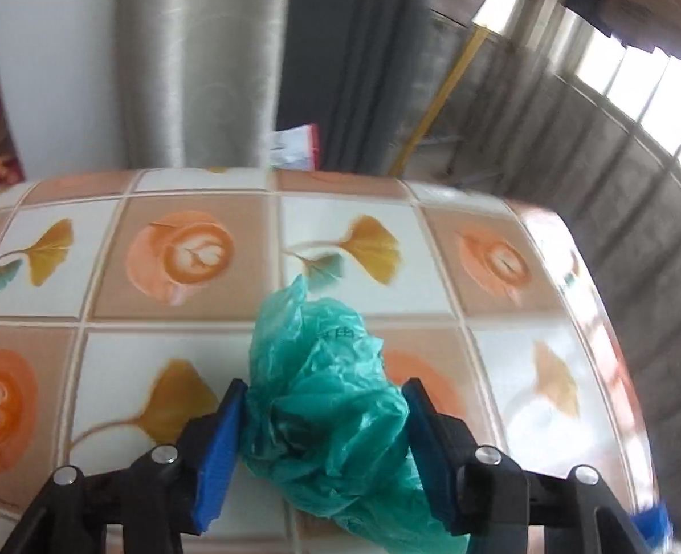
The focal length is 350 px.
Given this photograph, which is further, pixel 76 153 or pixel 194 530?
pixel 76 153

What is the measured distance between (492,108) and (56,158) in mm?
1413

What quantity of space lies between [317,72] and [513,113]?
0.882 metres

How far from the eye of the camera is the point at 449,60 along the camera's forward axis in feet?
3.520

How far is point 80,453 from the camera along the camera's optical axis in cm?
10.0

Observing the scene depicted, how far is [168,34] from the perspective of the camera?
1.207 feet

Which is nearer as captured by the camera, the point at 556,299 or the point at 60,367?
the point at 60,367

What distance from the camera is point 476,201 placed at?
0.272 m

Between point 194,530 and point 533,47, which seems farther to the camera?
point 533,47

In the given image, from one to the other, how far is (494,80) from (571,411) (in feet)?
4.511

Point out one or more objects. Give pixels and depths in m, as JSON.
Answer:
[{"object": "tiled table", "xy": [150, 331], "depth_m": 0.144}, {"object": "crumpled green plastic bag", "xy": [326, 422], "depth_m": 0.093}, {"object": "grey column", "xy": [201, 45], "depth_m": 0.428}]

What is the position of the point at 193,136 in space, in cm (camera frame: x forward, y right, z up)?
(52.9, -24.7, 24.5)

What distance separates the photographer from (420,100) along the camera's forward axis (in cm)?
119.8

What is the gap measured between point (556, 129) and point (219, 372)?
119.2 cm

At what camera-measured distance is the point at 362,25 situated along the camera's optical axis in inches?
19.83

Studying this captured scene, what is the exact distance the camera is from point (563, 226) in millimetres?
297

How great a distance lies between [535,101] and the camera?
0.965m

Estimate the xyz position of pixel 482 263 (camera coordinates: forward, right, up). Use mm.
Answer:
(220, 95, 10)
